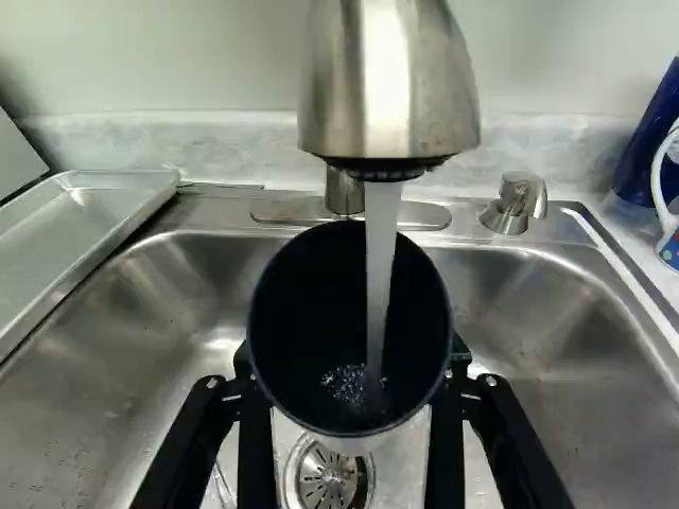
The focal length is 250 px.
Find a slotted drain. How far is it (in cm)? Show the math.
Location: (327, 475)
Edge pixels: (283, 470), (375, 470)
Apparent size = 375 - 283 = 92 px
Real size ≈ 11.7 cm
Depth = focal length * real size / apparent size = 250 * 11.7 / 92 = 31.8 cm
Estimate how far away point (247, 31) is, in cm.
29.1
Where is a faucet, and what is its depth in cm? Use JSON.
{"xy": [389, 85], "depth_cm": 5.9}
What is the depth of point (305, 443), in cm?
34.2
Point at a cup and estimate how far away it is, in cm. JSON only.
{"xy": [308, 286], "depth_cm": 14.5}
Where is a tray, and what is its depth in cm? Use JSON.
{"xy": [90, 217], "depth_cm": 34.2}
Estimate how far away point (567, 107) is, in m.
0.308
